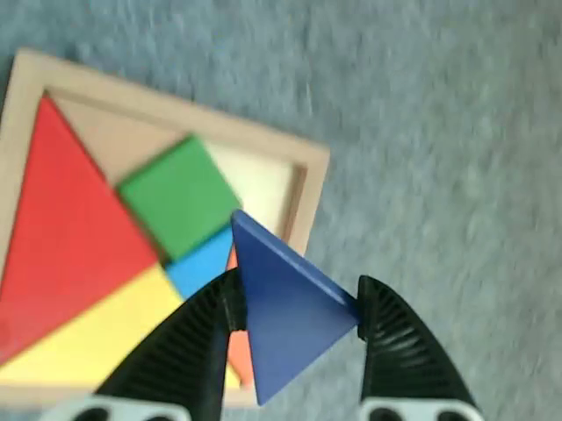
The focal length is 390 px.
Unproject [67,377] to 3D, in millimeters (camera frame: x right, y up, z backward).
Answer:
(-83, -62, -147)

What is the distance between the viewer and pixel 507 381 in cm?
27.8

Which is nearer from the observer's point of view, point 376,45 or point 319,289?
point 319,289

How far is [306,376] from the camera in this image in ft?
0.669

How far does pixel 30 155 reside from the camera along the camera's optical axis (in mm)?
132

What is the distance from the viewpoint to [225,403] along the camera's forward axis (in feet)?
0.586

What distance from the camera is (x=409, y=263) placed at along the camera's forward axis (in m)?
0.222

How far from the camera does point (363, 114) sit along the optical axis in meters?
0.193

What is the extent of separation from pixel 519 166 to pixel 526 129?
0.074 feet

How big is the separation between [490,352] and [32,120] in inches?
11.21

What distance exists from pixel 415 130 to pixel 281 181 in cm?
8.1

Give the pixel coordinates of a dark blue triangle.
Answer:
(290, 337)

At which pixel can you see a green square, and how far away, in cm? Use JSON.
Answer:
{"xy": [177, 196], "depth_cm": 15.5}

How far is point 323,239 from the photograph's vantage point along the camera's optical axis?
0.195 metres

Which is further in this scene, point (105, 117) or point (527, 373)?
point (527, 373)

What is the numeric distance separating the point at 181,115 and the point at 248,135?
0.028 meters

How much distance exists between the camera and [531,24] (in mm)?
231

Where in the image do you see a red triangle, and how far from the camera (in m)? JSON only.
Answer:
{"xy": [75, 228], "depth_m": 0.140}

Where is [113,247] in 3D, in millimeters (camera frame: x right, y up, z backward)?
(-65, -14, -146)

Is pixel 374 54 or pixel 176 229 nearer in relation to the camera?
pixel 176 229

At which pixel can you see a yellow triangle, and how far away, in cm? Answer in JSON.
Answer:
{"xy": [115, 333], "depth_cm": 15.1}
